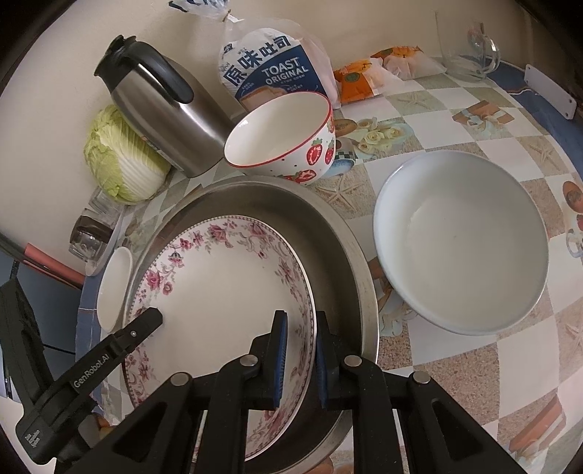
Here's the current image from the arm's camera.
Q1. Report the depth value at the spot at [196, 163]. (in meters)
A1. About 0.328 meters

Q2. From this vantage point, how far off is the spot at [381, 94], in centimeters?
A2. About 25.3 centimeters

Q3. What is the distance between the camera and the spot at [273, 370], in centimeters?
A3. About 7.3 centimeters

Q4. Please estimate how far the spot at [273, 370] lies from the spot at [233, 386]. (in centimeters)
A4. About 1.8 centimeters

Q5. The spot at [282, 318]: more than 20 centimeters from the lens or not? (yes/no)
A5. No

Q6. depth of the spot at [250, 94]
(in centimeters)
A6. About 25.1 centimeters

